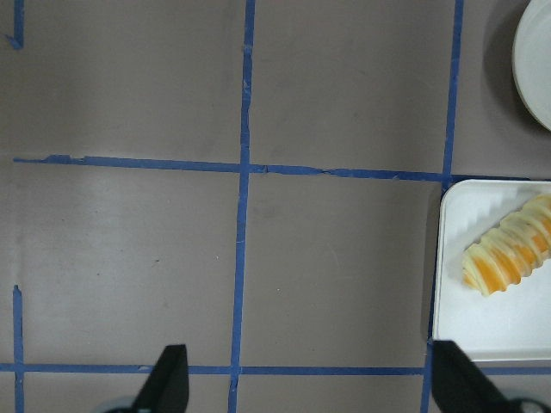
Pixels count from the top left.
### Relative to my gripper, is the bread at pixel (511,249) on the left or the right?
right

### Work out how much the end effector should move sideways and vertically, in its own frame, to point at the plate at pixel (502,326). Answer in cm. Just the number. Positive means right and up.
26.0, -12.1

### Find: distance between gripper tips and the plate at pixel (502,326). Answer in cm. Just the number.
42.9

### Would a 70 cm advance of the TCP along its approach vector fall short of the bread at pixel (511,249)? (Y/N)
N

